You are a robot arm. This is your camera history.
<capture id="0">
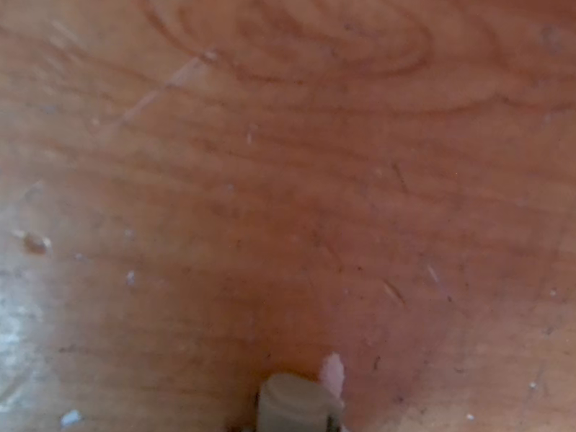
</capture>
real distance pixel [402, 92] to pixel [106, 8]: 1.9 inches.
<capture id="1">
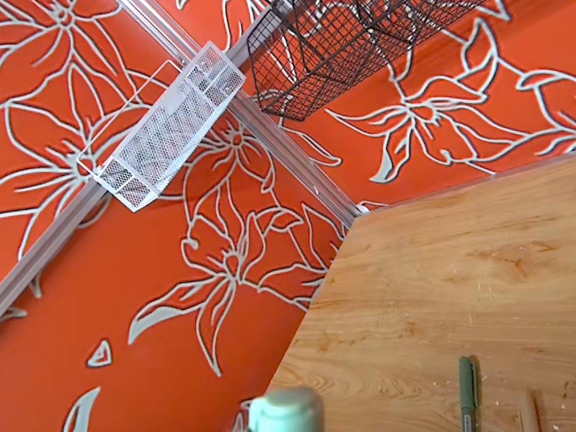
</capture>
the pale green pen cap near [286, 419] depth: 3.6 inches.
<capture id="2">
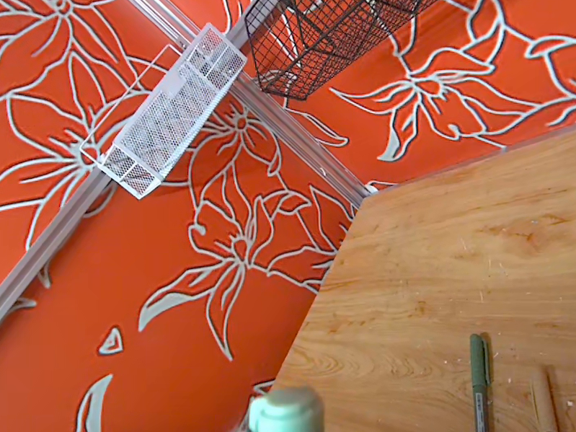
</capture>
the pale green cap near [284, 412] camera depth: 3.6 inches.
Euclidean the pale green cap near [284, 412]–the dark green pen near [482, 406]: 17.5 inches.
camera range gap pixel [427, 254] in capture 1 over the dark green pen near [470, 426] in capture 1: 9.9 inches.
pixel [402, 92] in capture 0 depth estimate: 3.2 inches.
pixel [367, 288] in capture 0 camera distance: 3.7 inches.
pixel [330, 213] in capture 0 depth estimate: 3.4 inches.
